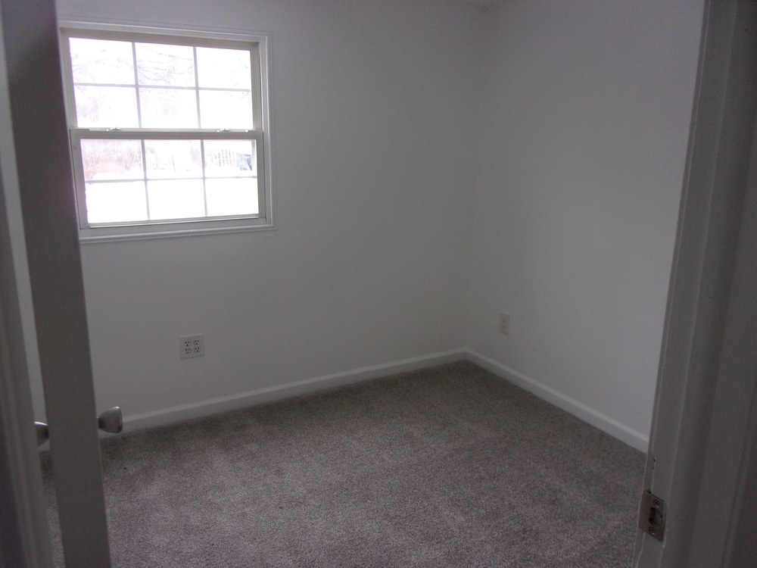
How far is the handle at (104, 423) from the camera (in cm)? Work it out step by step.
Edges: (35, 433), (123, 418)
Physical size ≈ 15.6 cm
Apparent size = √((123 - 35)² + (433 - 418)²) = 89 px
Focal length ≈ 610 px
Depth = focal length · physical size / apparent size = 610 · 15.6 / 89 = 106.9 cm
